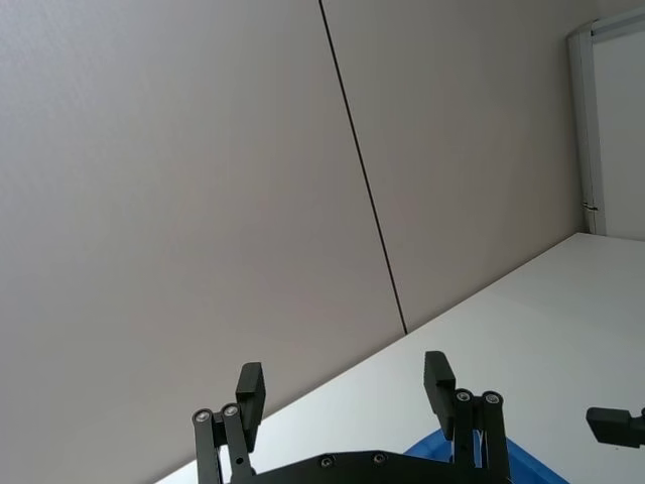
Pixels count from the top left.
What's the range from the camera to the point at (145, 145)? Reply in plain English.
41.8 cm.

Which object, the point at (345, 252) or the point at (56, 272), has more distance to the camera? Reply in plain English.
The point at (345, 252), I'd say.

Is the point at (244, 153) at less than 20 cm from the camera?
no

